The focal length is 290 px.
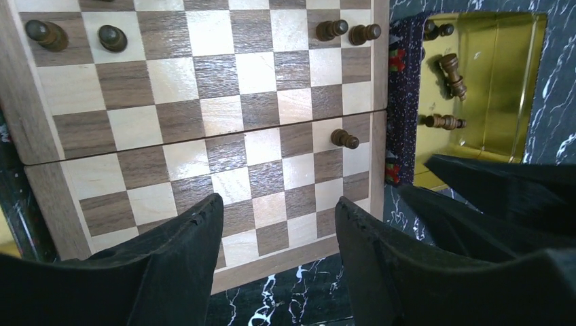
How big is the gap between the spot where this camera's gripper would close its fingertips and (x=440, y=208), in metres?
0.102

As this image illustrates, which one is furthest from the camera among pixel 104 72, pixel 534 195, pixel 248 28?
pixel 248 28

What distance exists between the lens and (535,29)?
11.97 inches

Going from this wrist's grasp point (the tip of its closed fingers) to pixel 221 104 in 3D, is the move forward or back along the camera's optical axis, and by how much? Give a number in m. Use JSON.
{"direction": "forward", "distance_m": 0.073}

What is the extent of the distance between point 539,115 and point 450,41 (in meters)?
0.230

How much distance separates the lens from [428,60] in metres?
0.312

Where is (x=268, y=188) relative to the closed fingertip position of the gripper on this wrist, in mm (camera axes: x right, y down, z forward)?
(-10, 2, 107)

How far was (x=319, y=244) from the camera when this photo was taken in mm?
297

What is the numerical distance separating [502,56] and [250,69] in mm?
308

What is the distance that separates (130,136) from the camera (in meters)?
0.204

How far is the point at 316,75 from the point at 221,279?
0.198m

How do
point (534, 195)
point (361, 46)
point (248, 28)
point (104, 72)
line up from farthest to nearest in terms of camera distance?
point (361, 46)
point (248, 28)
point (104, 72)
point (534, 195)

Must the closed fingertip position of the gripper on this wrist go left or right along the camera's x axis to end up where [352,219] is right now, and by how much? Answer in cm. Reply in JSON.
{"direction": "right", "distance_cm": 2.9}

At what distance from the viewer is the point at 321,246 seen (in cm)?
29.9

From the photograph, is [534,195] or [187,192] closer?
[534,195]

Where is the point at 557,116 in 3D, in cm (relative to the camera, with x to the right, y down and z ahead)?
(41.7, -7.5, 44.1)

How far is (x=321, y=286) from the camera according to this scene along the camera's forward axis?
0.348 meters

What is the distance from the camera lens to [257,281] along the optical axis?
31.0 centimetres

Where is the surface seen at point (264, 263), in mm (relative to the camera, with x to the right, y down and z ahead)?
(-17, 92, 277)

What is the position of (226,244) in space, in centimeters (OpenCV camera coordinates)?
(-4.9, 6.9, 25.6)

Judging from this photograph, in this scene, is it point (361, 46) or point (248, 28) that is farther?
point (361, 46)

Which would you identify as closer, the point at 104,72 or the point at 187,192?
the point at 104,72

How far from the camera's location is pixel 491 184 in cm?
18.6

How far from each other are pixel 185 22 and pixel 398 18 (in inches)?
8.23

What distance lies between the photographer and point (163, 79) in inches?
7.98

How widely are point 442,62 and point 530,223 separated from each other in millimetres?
194

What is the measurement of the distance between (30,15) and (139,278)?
192 millimetres
